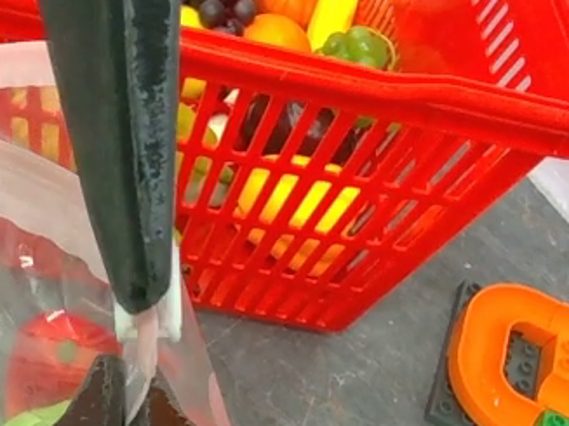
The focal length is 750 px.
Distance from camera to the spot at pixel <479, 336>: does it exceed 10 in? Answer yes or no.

yes

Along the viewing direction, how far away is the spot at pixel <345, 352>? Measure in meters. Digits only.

0.529

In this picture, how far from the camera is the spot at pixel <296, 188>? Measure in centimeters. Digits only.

39.3

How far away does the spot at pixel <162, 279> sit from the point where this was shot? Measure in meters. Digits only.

0.095

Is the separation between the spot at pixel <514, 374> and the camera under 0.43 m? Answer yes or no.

no

